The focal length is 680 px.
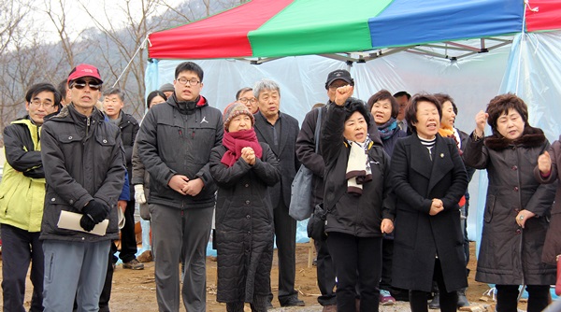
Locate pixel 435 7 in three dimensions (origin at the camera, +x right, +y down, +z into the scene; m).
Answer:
(1.29, -1.23, 5.66)

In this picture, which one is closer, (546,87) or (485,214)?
(485,214)

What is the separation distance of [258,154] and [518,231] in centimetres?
184

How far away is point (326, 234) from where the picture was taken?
473 centimetres

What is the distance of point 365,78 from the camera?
9133mm

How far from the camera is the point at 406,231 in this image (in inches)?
173

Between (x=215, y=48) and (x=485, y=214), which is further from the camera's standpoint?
(x=215, y=48)

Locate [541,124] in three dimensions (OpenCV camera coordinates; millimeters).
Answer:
(2181, -261, 5691)

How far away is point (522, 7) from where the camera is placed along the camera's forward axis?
5.33 meters

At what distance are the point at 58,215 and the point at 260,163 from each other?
1421mm

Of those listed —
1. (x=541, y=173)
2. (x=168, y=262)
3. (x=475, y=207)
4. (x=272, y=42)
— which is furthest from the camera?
(x=475, y=207)

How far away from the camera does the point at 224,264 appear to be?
487 centimetres

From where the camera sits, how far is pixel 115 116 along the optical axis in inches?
274

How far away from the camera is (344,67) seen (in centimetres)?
917

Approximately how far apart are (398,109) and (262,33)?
1559 mm

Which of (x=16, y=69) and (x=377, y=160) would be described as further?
(x=16, y=69)

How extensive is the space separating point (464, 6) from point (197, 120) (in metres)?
2.36

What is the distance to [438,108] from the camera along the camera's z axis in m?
4.57

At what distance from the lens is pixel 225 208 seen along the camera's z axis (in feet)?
16.1

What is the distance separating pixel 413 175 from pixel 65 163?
220 cm

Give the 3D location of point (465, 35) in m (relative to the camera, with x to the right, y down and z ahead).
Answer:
(1.49, -0.98, 5.50)

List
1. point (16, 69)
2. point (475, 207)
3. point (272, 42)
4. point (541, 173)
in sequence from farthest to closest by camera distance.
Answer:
point (16, 69), point (475, 207), point (272, 42), point (541, 173)

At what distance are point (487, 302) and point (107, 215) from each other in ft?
10.9
